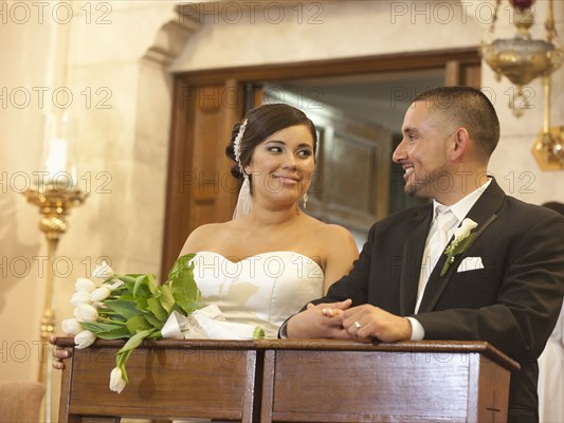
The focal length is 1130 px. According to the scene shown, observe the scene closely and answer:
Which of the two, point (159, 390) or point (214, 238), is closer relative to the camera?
point (159, 390)

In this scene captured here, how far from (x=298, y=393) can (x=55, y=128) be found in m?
5.03

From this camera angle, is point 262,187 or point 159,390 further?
point 262,187

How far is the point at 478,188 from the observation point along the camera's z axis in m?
3.56

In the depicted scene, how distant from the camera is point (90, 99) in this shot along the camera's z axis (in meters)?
8.27

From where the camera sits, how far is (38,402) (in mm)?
5852

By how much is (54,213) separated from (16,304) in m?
0.92

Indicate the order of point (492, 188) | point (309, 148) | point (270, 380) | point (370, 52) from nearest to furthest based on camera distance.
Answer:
1. point (270, 380)
2. point (492, 188)
3. point (309, 148)
4. point (370, 52)

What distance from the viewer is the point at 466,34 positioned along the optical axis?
7.37 m

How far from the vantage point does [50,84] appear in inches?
326

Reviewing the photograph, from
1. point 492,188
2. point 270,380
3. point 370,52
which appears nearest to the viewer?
point 270,380

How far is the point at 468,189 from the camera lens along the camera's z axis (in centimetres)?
355

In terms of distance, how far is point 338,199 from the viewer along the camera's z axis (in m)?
10.0

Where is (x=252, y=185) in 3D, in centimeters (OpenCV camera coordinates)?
(-13, -11, 484)

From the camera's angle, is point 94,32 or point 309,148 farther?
point 94,32

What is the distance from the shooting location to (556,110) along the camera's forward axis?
22.1 ft

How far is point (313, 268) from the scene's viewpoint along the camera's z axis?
4644 mm

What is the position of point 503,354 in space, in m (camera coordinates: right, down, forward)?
(0.57, 0.37, 2.91)

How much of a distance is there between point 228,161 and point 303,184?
358cm

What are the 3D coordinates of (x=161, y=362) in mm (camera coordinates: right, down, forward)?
(-341, 426, 3194)

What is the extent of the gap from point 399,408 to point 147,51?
18.8 ft

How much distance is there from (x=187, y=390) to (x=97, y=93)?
5419 mm

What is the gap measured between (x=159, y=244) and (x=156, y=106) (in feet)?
3.35
